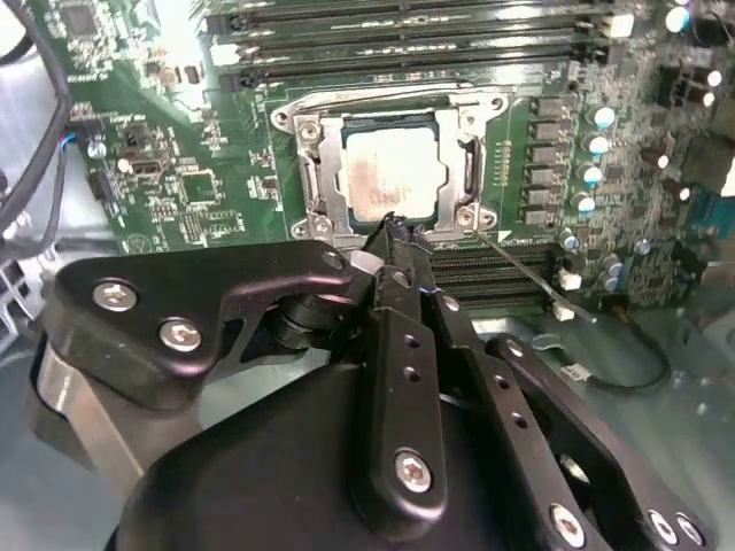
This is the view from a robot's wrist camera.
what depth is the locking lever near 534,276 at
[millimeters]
235
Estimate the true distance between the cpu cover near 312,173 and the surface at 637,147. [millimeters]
149
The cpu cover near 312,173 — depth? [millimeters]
208
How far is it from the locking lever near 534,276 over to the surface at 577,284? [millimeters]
21
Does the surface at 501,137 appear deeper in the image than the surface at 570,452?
yes
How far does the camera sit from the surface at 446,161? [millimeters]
202
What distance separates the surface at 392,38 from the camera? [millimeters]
181
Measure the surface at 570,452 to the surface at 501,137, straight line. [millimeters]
148
